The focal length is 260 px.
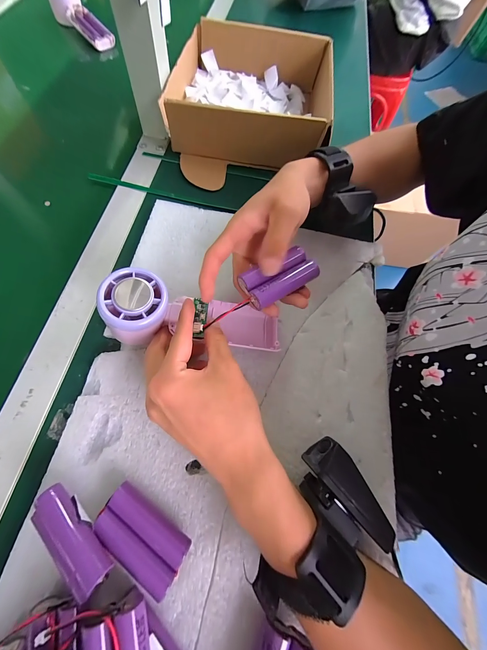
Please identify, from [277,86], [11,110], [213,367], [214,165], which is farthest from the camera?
[11,110]

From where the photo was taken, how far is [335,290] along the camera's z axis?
29.3cm

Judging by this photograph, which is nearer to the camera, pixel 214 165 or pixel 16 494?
pixel 16 494

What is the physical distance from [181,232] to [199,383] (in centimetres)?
18.8

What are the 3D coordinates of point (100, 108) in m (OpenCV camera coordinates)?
(-0.340, -0.516, 0.531)

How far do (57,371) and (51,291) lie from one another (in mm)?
625

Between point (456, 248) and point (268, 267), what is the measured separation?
158 millimetres

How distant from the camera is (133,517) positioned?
0.200 meters

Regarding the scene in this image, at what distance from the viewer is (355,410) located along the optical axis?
0.256 metres

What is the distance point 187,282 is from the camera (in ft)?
0.899

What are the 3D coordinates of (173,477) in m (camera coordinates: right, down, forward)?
(-0.060, 0.123, 0.224)

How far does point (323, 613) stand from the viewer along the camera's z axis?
6.39 inches

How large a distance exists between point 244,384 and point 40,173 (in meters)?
0.758

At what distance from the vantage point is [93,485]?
213mm

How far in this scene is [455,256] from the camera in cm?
22.6

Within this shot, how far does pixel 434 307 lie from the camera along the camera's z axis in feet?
0.788

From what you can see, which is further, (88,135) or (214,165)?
(88,135)

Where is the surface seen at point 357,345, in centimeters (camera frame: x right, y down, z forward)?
(11.3, 1.8, 27.6)

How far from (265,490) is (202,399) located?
0.067m

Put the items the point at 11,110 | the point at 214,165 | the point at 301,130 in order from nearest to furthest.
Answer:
the point at 301,130, the point at 214,165, the point at 11,110

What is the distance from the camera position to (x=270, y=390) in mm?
254

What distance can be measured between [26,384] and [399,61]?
4.698 ft
